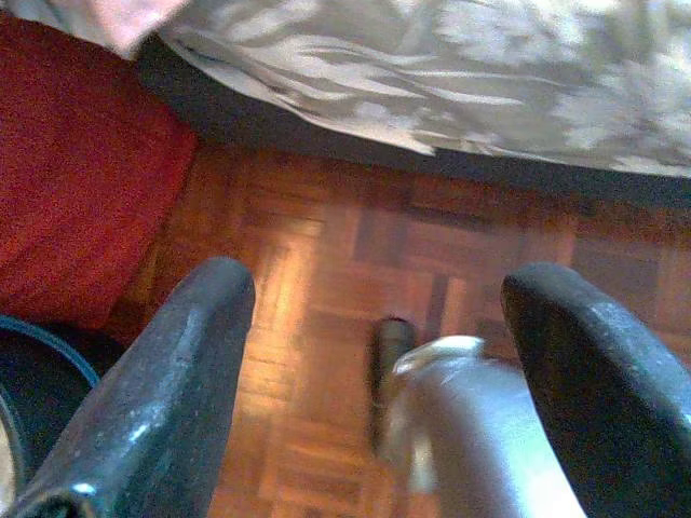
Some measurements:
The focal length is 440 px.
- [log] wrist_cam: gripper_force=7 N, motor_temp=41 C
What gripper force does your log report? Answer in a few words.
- 7 N
- how far away is point (679, 125) from the camera in this shot
- Its depth is about 355mm.
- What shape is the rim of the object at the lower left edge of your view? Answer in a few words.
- Curved, like a circle
- what's the gap in depth from point (579, 341) to point (315, 122)
- Just about 400mm.
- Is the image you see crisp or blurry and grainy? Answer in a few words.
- Blurry and grainy
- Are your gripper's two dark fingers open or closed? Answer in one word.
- Open
- Which is further off, point (41, 93) or the parquet floor at (356, 247)?
- That's the parquet floor at (356, 247).
- point (336, 236) vs point (583, 104), which is further away
- My answer is point (336, 236).
